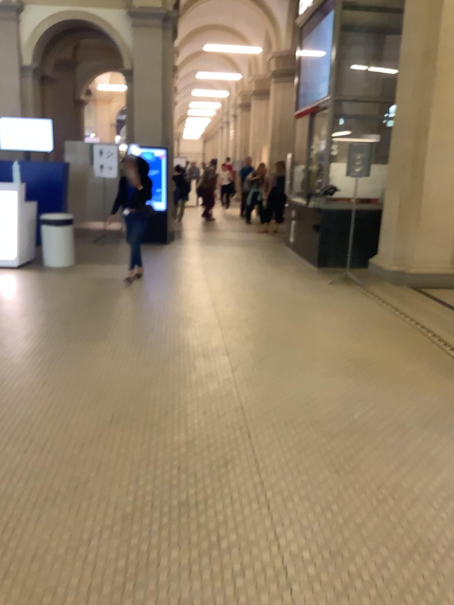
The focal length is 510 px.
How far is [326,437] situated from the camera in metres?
2.86

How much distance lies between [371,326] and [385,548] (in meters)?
3.04

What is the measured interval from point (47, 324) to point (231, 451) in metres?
2.55

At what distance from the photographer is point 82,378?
3.52m

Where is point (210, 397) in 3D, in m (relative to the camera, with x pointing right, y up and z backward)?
(-0.10, -0.66, -3.31)

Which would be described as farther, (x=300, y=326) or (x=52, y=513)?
(x=300, y=326)

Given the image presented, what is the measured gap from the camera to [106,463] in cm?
253

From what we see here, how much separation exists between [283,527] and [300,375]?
1.66m

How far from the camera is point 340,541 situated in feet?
6.75

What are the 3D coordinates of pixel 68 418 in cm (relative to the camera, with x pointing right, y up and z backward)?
(-92, -71, -296)

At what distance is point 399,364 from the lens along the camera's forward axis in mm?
4016

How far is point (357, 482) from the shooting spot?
2451 mm

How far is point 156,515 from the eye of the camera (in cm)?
217

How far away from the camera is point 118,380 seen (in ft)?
11.5

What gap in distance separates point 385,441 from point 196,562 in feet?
4.51

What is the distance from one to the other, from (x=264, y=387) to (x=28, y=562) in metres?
1.92

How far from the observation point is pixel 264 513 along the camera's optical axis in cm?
221

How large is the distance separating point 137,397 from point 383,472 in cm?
156

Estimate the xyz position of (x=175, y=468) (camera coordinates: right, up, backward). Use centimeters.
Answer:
(-25, -85, -252)

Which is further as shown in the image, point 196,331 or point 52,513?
point 196,331
